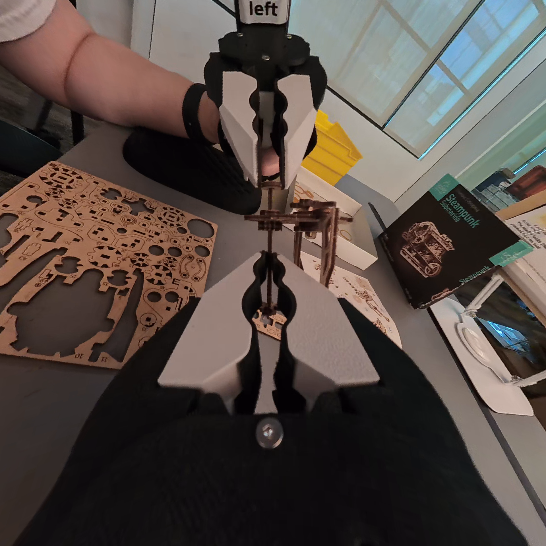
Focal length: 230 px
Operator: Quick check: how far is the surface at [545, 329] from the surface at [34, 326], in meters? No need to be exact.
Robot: Around 4.97 m.
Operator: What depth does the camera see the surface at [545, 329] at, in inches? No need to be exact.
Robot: Around 124 in.
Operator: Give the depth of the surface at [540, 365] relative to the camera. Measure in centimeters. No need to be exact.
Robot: Around 225 cm.
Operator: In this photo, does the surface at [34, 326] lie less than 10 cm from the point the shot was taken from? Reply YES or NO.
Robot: NO.
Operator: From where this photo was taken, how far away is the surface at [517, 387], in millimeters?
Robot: Around 415 mm.
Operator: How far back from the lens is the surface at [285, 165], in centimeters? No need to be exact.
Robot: Around 14 cm.
